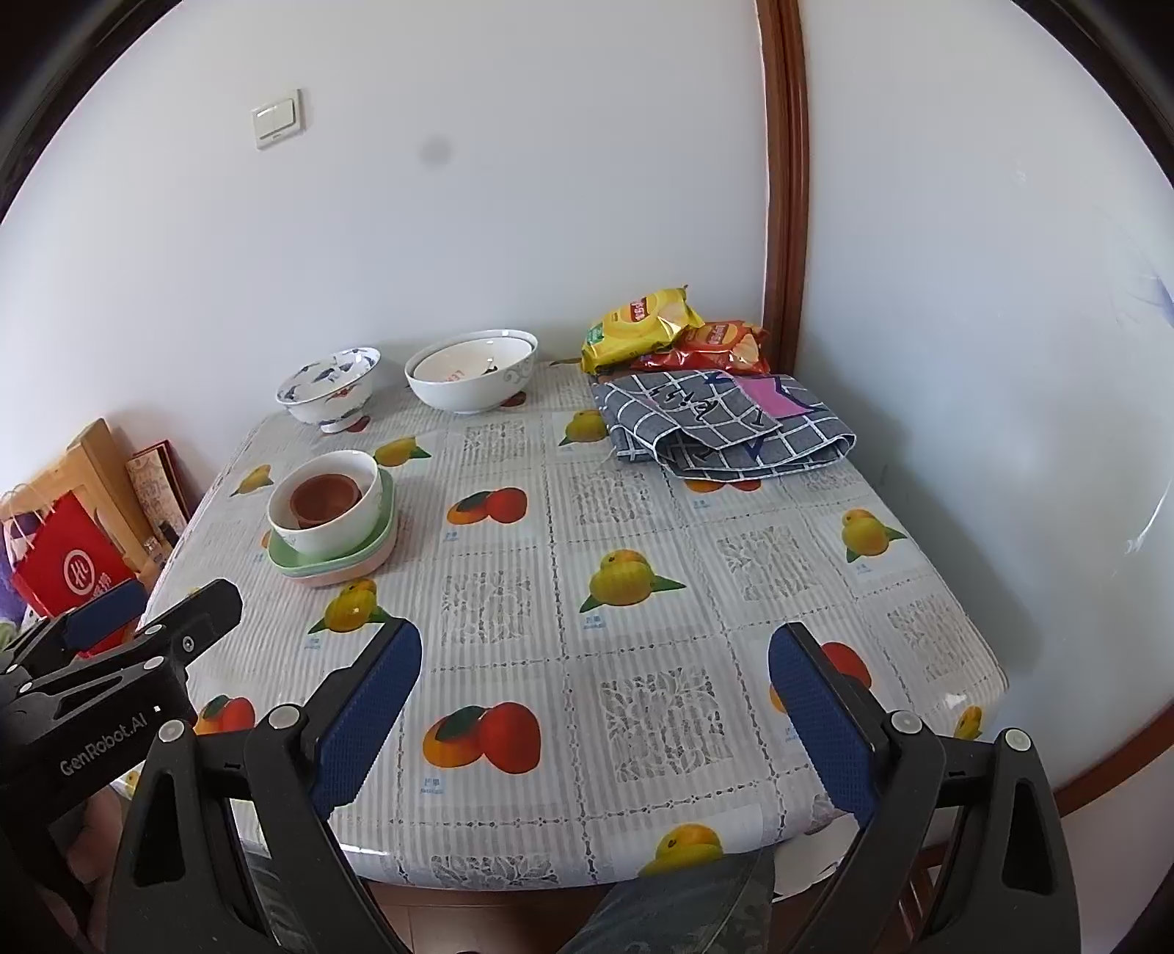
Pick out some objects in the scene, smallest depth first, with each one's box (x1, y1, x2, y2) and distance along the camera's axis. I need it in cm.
1. white bowl: [267, 450, 382, 560], 34.9 cm
2. brown bowl: [289, 473, 362, 529], 38.3 cm
3. checkered folded cloth: [592, 371, 856, 482], 49.6 cm
4. white bowl: [276, 347, 380, 434], 53.0 cm
5. red chip bag: [631, 320, 770, 375], 58.3 cm
6. yellow chip bag: [580, 288, 704, 374], 59.7 cm
7. white bowl: [405, 329, 538, 414], 67.8 cm

